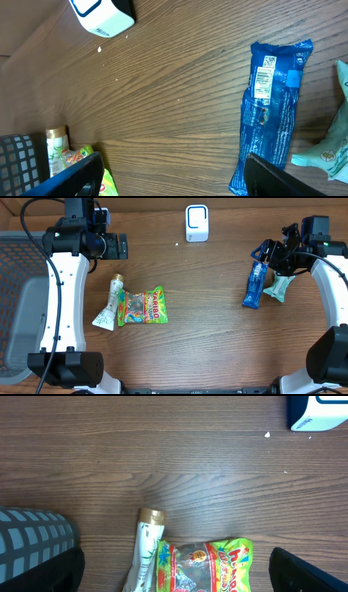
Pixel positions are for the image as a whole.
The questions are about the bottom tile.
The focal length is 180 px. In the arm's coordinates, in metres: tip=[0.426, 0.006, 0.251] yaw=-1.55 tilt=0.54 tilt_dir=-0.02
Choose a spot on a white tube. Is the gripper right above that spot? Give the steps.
White tube: at (146, 548)
Going straight down, the gripper lands at: (171, 522)
Error right in the picture ≈ -0.042 m
Error up in the picture ≈ -0.041 m
Picture right, in the arm's axes = (cos(yaw), sin(yaw)) = (cos(-1.55), sin(-1.55)) = (0.021, -1.000)
Picture up, in the arm's axes = (-sin(yaw), cos(yaw)) = (1.000, 0.021)
Move = error right × picture right + error up × picture up = -0.042 × (0.021, -1.000) + (-0.041) × (1.000, 0.021) = (-0.042, 0.041) m
Target = tip + move = (0.426, 0.006) + (-0.042, 0.041) = (0.384, 0.047) m
Distance to move = √((-0.042)² + 0.041²) = 0.059 m
Lined up (within 0.02 m)? 0.059 ≥ 0.02, so no
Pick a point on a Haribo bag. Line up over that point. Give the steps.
Haribo bag: at (207, 564)
Going straight down, the gripper lands at: (171, 522)
Error right in the picture ≈ 0.063 m
Error up in the picture ≈ -0.070 m
Picture right, in the arm's axes = (cos(yaw), sin(yaw)) = (cos(-1.55), sin(-1.55)) = (0.021, -1.000)
Picture up, in the arm's axes = (-sin(yaw), cos(yaw)) = (1.000, 0.021)
Move = error right × picture right + error up × picture up = 0.063 × (0.021, -1.000) + (-0.070) × (1.000, 0.021) = (-0.069, -0.064) m
Target = tip + move = (0.426, 0.006) + (-0.069, -0.064) = (0.357, -0.058) m
Distance to move = √((-0.069)² + (-0.064)²) = 0.094 m
Already lined up (within 0.02 m)? 0.094 ≥ 0.02, so no
